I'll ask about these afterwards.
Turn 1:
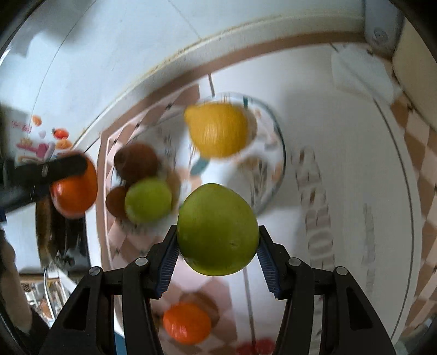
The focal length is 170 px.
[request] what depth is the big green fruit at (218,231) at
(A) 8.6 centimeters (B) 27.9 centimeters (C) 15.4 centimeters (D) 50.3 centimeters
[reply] (A)
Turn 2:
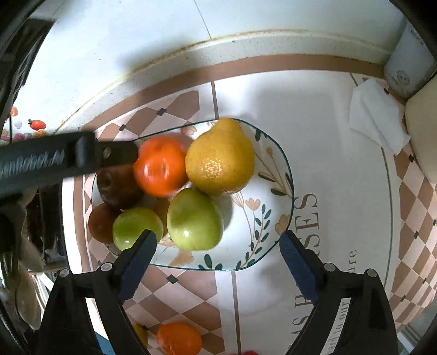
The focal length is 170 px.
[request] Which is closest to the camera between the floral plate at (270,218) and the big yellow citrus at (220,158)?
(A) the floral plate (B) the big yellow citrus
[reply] (B)
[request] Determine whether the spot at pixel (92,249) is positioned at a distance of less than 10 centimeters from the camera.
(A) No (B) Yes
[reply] (A)
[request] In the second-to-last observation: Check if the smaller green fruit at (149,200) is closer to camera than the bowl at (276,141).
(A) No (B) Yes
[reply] (A)
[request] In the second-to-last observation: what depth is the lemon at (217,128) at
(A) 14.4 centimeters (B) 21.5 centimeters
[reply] (A)
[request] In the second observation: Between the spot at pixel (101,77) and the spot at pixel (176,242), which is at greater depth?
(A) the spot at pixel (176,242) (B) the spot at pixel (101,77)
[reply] (B)
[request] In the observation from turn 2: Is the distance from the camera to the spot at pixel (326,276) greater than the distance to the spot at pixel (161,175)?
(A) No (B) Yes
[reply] (A)
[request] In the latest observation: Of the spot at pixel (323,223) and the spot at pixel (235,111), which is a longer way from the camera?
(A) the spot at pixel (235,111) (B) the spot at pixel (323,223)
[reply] (A)
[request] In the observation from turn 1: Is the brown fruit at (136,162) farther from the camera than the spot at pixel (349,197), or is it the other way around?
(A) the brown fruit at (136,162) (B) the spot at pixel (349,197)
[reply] (A)
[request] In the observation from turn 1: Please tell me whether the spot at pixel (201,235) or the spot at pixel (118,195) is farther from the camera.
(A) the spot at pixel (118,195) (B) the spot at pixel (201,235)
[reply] (A)
